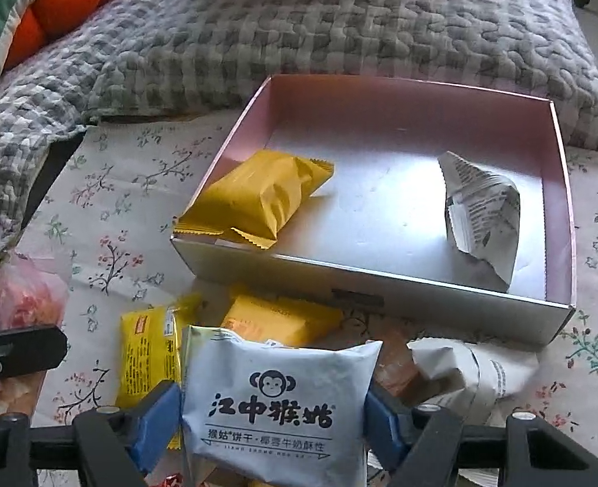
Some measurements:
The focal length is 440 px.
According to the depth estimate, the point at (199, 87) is 17 inches from the camera.
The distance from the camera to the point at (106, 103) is 17 inches.
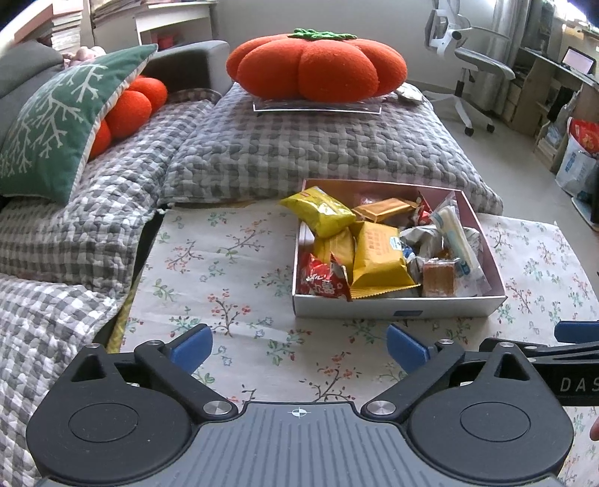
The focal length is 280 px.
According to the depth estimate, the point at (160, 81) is 21 inches from the camera.
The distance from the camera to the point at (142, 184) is 16 inches.
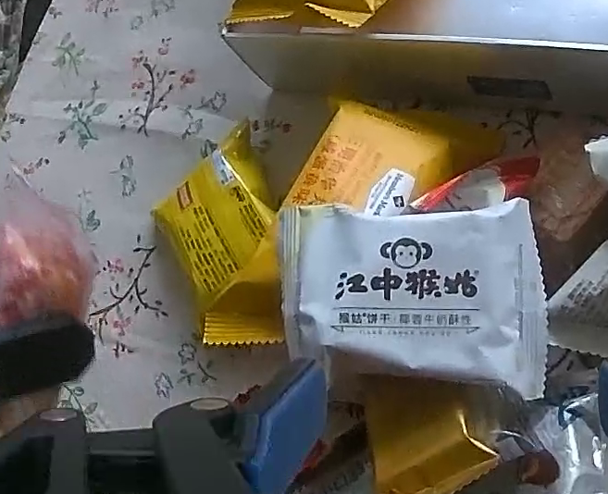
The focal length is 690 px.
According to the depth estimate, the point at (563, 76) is 9 inches from the camera.
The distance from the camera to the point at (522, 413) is 8 inches.
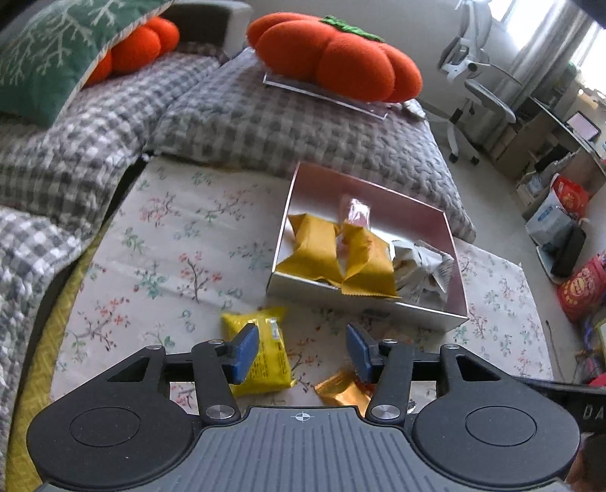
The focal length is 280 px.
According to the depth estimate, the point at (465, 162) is 64 inches from the camera.
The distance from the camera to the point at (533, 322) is 17 inches.
